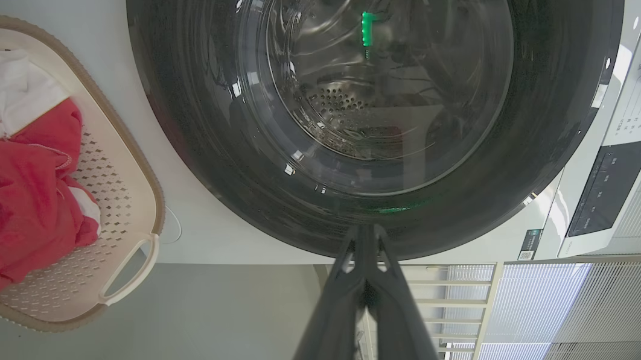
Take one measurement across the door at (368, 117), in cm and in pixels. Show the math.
True size ~ 46.5 cm
Edges: (156, 117), (586, 117)
Size in the image = 586 - 156 = 430 px
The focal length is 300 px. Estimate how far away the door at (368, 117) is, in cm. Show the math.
Distance from the camera = focal length * true size / size in the image = 300 * 46.5 / 430 = 32.4 cm
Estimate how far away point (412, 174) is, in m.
0.391
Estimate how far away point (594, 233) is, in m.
0.435
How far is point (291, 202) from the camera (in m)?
0.392
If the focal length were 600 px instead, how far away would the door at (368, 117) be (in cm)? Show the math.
Distance from the camera = focal length * true size / size in the image = 600 * 46.5 / 430 = 64.9 cm
